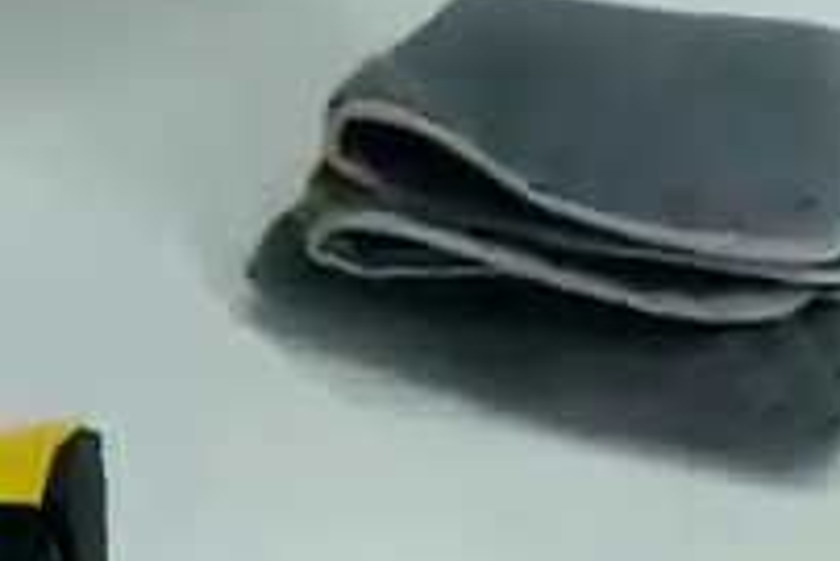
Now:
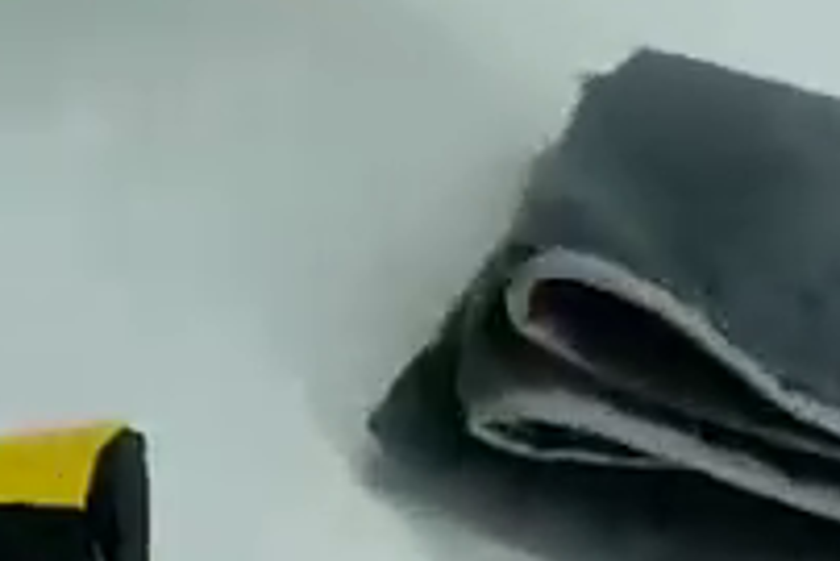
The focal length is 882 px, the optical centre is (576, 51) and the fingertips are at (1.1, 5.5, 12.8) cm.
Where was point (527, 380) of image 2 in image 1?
[345, 206]
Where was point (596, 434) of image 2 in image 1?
[399, 239]
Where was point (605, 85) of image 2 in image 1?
[444, 12]
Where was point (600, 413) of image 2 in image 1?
[399, 223]
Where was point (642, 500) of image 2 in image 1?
[458, 305]
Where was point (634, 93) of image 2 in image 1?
[460, 13]
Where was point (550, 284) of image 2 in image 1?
[355, 125]
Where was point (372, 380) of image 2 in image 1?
[247, 242]
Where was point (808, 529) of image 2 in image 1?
[578, 314]
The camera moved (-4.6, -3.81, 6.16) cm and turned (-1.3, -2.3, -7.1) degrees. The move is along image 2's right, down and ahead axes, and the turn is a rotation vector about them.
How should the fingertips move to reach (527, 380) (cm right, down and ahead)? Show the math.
Match in image 1: (345, 206)
Lens distortion: small
Corrected for the turn = (345, 206) rotated by (1.3, 2.3, 7.1) degrees = (367, 157)
Parallax in y = 157 − 380 = -223 px
Pixels from centre = 157 − 51 = 106 px
Depth = (focal length × move down − pixels from centre × move ahead) / parallax = (882 × (-3.81) − 106 × 6.16) / (-223) = (-3360.42 − 652.96) / (-223) = -4013.38 / (-223) = 18.0 cm
Right of the camera ≈ -1.1 cm
Down from the camera ≈ 7.1 cm
From the fingertips = (right, down, depth) − fingertips = (-1.1, 7.1, 18.0) − (1.1, 5.5, 12.8) = (-2.2, 1.6, 5.2) cm
Between the fingers? no
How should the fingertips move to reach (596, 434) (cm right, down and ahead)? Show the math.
Match in image 1: (399, 239)
Lens distortion: too large to triangulate
Estimated depth ≈ 17.3 cm
Right of the camera ≈ 0.4 cm
Down from the camera ≈ 8.0 cm
From the fingertips = (right, down, depth) − fingertips = (0.4, 8.0, 17.3) − (1.1, 5.5, 12.8) = (-0.7, 2.5, 4.5) cm
Between the fingers? no
